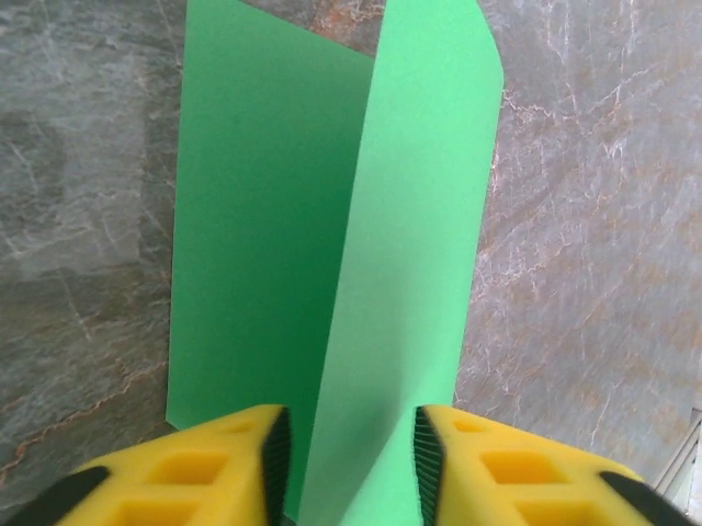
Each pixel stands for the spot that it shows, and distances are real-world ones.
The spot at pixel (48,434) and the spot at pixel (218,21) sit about 9 cm from each other.
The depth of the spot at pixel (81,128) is 8 cm.
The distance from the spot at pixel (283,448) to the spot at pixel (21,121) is 8 cm.
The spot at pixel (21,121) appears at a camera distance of 7 cm.
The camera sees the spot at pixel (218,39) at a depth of 9 cm.
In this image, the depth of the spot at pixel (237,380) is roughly 9 cm.
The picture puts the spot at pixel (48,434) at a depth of 8 cm.
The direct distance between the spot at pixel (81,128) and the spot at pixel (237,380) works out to 6 cm.
